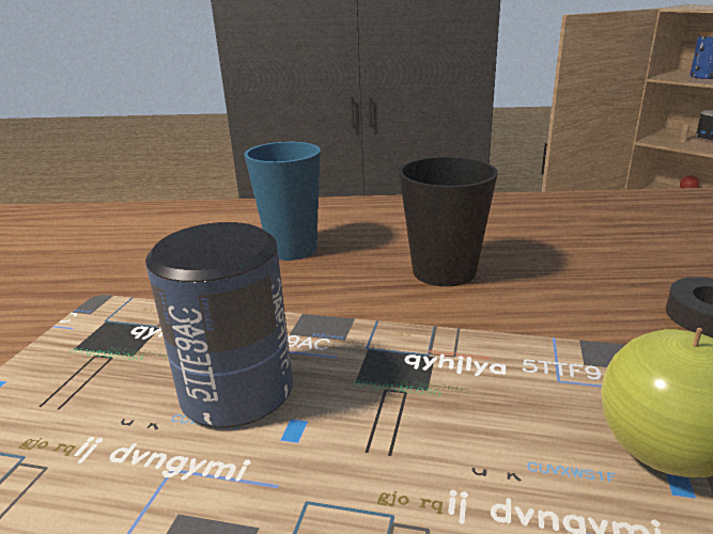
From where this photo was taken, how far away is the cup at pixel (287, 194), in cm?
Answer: about 52.0 cm
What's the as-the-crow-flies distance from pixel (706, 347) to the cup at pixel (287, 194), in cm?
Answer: about 35.8 cm
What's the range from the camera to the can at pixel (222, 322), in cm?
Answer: about 31.4 cm
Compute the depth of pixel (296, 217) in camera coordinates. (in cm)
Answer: about 53.5 cm
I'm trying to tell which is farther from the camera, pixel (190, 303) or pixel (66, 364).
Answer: pixel (66, 364)
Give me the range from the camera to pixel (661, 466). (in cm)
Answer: about 28.3 cm
